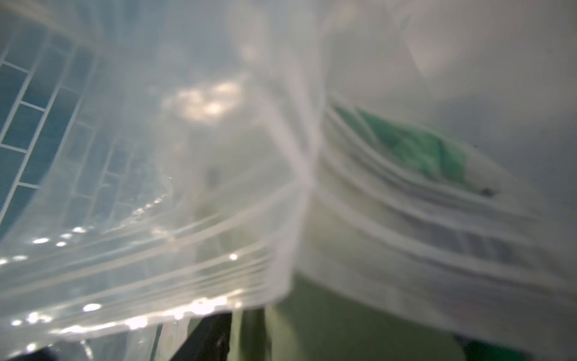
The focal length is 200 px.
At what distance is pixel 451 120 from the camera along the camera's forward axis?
123 millimetres

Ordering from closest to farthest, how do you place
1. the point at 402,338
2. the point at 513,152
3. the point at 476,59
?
the point at 402,338, the point at 513,152, the point at 476,59

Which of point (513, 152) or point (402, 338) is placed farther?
point (513, 152)

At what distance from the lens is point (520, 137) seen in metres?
0.098

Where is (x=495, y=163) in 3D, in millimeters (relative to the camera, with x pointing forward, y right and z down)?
(103, 105, -10)

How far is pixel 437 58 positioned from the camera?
0.457 feet

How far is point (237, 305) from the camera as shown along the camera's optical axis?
93 millimetres

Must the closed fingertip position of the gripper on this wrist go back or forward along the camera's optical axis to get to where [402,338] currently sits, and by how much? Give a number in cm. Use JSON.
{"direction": "back", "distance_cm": 3.0}

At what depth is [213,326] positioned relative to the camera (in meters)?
0.074

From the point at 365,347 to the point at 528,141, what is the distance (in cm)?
11.6

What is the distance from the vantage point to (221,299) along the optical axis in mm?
105

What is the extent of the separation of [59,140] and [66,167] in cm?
5.8

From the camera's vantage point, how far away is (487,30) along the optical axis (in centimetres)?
12.0

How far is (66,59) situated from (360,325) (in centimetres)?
74.6

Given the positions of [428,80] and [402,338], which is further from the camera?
[428,80]

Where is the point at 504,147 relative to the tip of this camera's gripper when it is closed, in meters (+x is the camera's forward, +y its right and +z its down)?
(0.007, 0.108, -0.069)

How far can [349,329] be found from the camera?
0.073m

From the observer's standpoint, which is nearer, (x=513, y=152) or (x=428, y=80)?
(x=513, y=152)

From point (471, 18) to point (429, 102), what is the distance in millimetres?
53

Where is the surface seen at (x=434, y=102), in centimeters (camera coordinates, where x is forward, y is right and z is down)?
(13.3, 9.6, -5.1)

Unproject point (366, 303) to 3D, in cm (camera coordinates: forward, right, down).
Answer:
(10.9, 4.2, 5.9)

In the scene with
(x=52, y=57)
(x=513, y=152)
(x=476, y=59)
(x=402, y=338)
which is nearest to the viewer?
(x=402, y=338)

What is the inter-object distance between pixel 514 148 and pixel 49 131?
0.745m

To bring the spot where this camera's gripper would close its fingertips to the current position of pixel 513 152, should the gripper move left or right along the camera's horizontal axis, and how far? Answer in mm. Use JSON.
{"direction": "right", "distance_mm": 109}

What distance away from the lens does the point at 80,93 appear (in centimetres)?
48.4

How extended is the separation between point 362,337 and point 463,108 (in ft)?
0.427

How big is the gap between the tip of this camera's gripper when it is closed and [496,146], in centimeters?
12.7
